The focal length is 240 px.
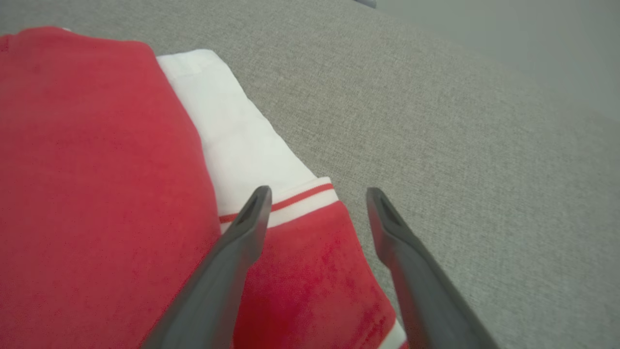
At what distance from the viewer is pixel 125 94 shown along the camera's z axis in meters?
0.118

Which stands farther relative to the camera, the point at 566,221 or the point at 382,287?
the point at 566,221

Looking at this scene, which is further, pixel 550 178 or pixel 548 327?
pixel 550 178

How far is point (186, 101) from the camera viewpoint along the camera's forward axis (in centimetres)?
14.0

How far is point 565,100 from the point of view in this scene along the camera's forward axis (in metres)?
0.214

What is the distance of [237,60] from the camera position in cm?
16.1

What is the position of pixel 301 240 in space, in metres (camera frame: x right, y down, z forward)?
(-0.004, 0.031, 0.112)

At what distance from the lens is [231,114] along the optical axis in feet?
0.460

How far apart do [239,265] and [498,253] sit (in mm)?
142

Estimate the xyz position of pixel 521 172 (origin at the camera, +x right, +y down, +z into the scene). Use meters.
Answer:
(0.145, 0.000, 0.161)

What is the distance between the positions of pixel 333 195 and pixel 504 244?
105 mm

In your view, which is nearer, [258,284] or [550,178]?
[258,284]

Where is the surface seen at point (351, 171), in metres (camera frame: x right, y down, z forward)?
(0.024, -0.001, 0.139)

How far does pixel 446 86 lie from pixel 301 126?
0.127 m

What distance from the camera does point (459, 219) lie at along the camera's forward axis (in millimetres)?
137

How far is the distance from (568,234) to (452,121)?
103 mm

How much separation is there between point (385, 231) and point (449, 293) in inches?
1.04

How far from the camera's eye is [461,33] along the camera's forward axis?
0.447 m

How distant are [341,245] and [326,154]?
0.174 ft

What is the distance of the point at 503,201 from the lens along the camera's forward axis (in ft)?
0.486

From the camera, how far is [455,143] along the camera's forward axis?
161 millimetres
